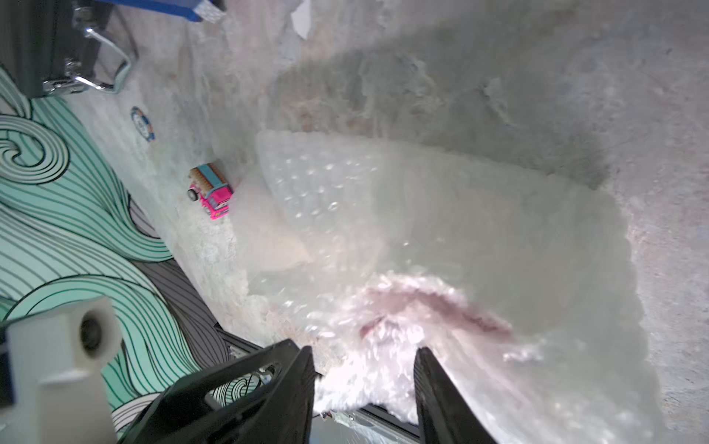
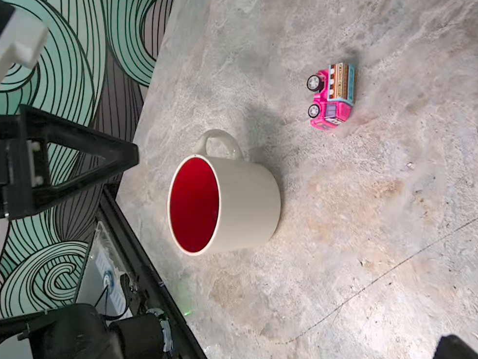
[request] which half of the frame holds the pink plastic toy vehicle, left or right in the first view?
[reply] left
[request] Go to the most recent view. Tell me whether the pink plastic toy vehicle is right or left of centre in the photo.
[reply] right
